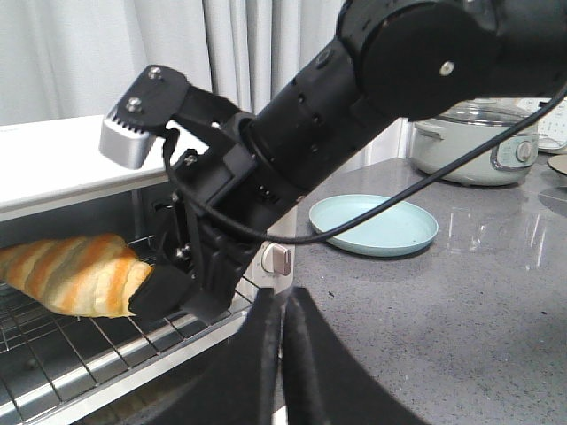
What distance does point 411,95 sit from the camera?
0.690 ft

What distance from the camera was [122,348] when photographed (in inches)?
15.03

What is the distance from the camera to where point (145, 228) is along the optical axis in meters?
0.532

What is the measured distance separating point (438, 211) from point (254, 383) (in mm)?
730

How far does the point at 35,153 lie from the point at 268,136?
220 millimetres

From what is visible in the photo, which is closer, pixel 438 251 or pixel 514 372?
pixel 514 372

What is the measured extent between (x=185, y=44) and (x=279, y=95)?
1.517 ft

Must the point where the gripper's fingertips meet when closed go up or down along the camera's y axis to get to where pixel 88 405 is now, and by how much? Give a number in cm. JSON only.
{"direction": "down", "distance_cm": 12.4}

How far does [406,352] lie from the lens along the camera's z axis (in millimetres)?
430

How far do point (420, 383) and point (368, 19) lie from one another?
0.325m

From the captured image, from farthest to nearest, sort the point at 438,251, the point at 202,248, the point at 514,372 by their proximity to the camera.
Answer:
1. the point at 438,251
2. the point at 514,372
3. the point at 202,248

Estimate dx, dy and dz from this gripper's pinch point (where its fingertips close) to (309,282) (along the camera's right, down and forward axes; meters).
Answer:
(0.033, 0.077, 0.430)

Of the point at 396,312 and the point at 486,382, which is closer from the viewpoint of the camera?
the point at 486,382

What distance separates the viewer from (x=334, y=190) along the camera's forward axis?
0.863m

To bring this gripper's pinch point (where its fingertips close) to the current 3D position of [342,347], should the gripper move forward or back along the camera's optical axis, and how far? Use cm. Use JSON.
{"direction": "back", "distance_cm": 3.3}

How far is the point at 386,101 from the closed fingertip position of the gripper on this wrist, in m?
0.133

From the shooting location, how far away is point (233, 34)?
0.692 metres

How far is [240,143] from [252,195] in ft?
0.100

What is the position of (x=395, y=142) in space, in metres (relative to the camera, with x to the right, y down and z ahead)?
(0.274, -0.130, 1.073)

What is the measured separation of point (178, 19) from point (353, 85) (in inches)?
19.75

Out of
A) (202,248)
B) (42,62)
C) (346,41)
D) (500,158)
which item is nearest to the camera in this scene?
(346,41)

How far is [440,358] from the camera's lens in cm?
42.3

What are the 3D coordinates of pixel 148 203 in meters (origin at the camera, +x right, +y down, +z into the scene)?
(-0.162, 0.010, 0.525)

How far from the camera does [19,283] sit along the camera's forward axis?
0.353m

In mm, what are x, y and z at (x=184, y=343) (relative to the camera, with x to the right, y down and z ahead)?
(-87, 129, 383)

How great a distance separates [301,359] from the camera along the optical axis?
79 mm

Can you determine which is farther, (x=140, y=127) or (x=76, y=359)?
(x=76, y=359)
